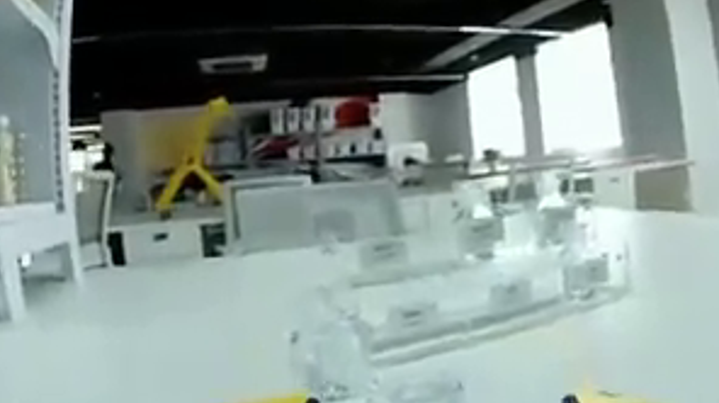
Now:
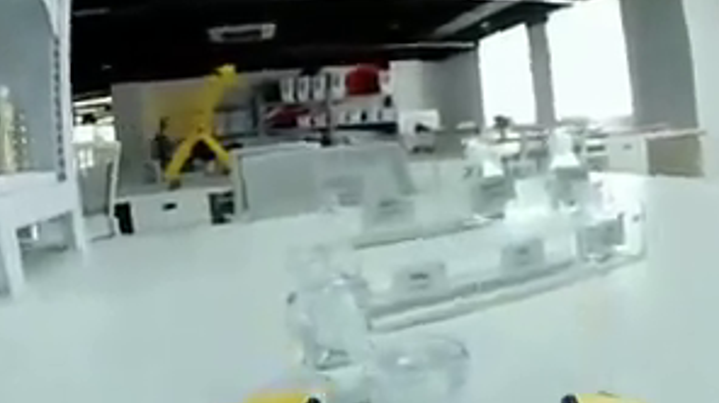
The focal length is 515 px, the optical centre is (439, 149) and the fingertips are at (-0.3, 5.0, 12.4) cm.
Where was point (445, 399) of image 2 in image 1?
out of view
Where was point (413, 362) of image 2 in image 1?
[416, 396]
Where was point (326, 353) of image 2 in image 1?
[331, 388]
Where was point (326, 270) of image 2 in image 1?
[328, 311]
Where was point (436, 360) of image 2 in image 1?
[436, 394]
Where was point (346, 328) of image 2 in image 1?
[350, 367]
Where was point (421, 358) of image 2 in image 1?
[423, 392]
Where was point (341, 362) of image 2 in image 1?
[344, 396]
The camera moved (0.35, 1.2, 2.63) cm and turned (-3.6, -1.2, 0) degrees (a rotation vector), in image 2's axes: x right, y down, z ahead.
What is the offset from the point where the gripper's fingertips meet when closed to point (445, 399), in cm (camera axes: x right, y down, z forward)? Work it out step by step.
In image 1: out of view, so can't triangulate
Estimated depth: about 15.8 cm
Right of the camera: about 0.2 cm
Down from the camera: about 8.4 cm
From the fingertips = (right, down, depth) - fingertips = (0.2, 8.4, 15.8) - (-0.3, 5.0, 12.4) = (0.5, 3.4, 3.4) cm
Between the fingers? no
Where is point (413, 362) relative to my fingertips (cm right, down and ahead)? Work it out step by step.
In image 1: (416, 396)
Lens distortion: noticeable, but triangulation still works here
Corrected for the turn = (416, 396) rotated by (3.6, 1.2, 0) degrees = (427, 357)
Shift in x = 427 - 413 = 14 px
Pixels from centre = 427 - 439 = -12 px
Depth = (focal length * move right - pixels from centre * move ahead) / shift = (515 * 0.35 - (-12) * 2.63) / 14 = (180.25 - (-31.56)) / 14 = 211.81 / 14 = 15.1 cm
Right of the camera: about -0.8 cm
Down from the camera: about 6.7 cm
From the fingertips = (right, down, depth) - fingertips = (-0.8, 6.7, 15.1) - (-0.3, 5.0, 12.4) = (-0.5, 1.7, 2.7) cm
Between the fingers? no
